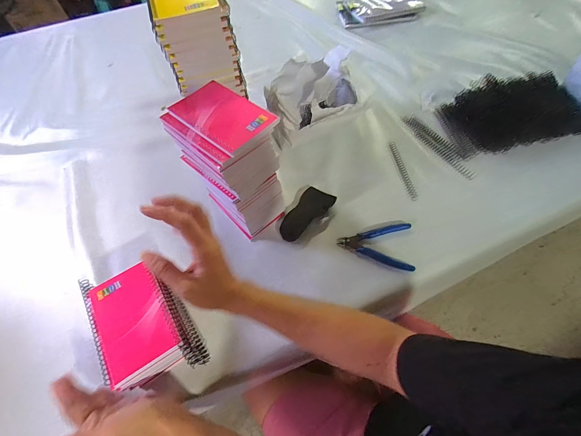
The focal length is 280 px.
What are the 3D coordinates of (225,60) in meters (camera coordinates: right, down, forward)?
(-0.094, -0.227, 0.398)

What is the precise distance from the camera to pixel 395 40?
0.881 m

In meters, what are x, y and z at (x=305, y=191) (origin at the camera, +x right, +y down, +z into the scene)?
(0.028, -0.049, 0.516)

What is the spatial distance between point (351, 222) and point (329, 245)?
6.3cm

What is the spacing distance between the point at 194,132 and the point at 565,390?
429mm

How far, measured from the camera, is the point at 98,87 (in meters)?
0.751

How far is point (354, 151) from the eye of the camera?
0.572 meters

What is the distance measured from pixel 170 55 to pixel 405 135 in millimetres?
477

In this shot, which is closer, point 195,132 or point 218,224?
point 195,132

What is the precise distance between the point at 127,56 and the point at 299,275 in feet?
2.723

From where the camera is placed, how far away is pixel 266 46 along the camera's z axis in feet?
2.611

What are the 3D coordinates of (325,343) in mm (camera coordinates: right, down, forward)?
(41, 148, 328)

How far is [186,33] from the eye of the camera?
14.00 inches

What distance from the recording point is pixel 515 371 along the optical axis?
236 millimetres

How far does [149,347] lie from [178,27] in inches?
15.55

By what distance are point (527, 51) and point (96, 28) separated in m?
1.215

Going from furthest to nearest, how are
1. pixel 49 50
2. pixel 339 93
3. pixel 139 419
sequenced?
pixel 49 50, pixel 339 93, pixel 139 419

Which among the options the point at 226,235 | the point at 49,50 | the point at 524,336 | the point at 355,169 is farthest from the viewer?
the point at 524,336

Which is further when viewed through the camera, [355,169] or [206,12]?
[355,169]

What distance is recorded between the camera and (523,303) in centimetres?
120.8

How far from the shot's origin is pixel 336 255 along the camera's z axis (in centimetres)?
46.0

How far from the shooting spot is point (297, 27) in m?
0.820

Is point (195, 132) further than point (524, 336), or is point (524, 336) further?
point (524, 336)
